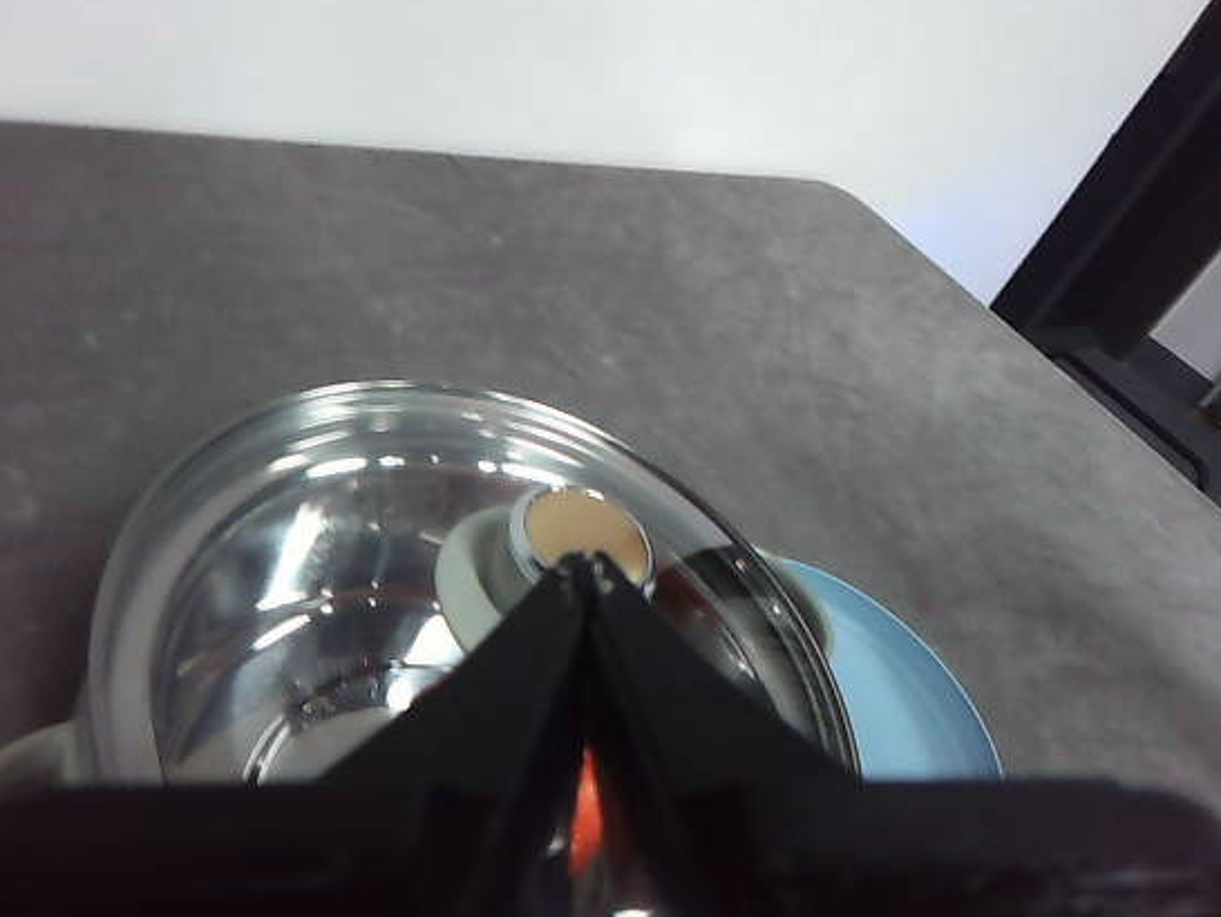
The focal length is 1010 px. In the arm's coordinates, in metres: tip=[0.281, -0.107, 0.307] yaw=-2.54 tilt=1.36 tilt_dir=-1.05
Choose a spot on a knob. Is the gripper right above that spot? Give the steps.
Knob: at (573, 531)
Going straight down, the gripper lands: below the image
Gap right in the image ≈ 0.031 m
Gap up in the image ≈ 0.124 m
Image right, in the arm's axes = (cos(yaw), sin(yaw)) = (cos(-2.54), sin(-2.54)) = (-0.824, -0.566)
Image up, in the arm's axes = (-sin(yaw), cos(yaw)) = (0.566, -0.824)
Move = gap right × image right + gap up × image up = 0.031 × (-0.824, -0.566) + 0.124 × (0.566, -0.824) = (0.045, -0.120) m
Goal = tip + move = (0.281, -0.107) + (0.045, -0.120) = (0.326, -0.227) m
Distance to move = √(0.045² + (-0.120)²) = 0.128 m
Lined up (within 0.02 m)? 0.128 ≥ 0.02, so no
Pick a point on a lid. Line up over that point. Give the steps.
Lid: at (300, 584)
Going straight down, the gripper lands: below the image
Gap right in the image ≈ -0.039 m
Gap up in the image ≈ 0.165 m
Image right, in the arm's axes = (cos(yaw), sin(yaw)) = (cos(-2.54), sin(-2.54)) = (-0.824, -0.566)
Image up, in the arm's axes = (-sin(yaw), cos(yaw)) = (0.566, -0.824)
Move = gap right × image right + gap up × image up = -0.039 × (-0.824, -0.566) + 0.165 × (0.566, -0.824) = (0.126, -0.114) m
Goal = tip + move = (0.281, -0.107) + (0.126, -0.114) = (0.407, -0.221) m
Distance to move = √(0.126² + (-0.114)²) = 0.170 m
Lined up before the move (within 0.02 m)? 0.170 ≥ 0.02, so no
